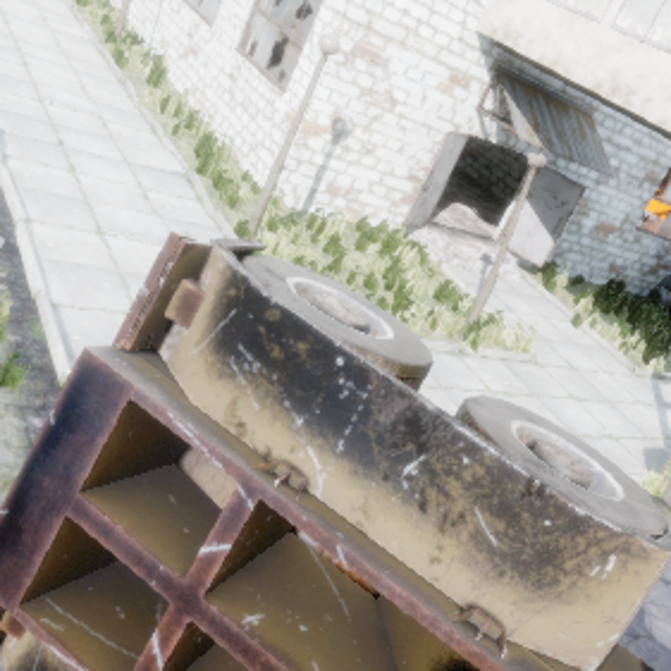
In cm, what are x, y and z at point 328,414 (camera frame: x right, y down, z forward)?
(0, 37, 378)

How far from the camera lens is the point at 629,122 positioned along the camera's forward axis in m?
17.4

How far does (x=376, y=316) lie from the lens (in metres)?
4.86

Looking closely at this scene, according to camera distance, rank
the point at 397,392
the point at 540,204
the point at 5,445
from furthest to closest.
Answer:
the point at 540,204 → the point at 5,445 → the point at 397,392

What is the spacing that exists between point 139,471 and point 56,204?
7393 mm

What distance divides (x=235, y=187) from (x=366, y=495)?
11.3 meters

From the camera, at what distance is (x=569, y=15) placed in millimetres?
12301

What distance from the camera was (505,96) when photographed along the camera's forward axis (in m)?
14.7

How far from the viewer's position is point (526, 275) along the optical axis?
17.5 metres

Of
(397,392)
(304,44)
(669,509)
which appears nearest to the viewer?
(397,392)

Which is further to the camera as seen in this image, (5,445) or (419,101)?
(419,101)

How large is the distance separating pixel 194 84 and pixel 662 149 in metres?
11.7

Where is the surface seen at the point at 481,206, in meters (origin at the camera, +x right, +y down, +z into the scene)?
(4.16, -3.64, 20.75)

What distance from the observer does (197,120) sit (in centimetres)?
1655

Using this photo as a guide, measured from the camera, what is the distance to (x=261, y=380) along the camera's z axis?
12.9ft

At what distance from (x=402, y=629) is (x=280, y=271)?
2.12 meters

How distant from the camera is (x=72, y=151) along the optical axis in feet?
42.3

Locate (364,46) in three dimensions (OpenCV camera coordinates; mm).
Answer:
(594, -5258, 13632)

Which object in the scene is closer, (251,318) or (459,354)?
(251,318)

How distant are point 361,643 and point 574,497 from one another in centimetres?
138

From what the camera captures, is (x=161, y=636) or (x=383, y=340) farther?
(x=383, y=340)

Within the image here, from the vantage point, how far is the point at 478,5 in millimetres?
14029

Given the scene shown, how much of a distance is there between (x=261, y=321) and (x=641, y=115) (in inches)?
362
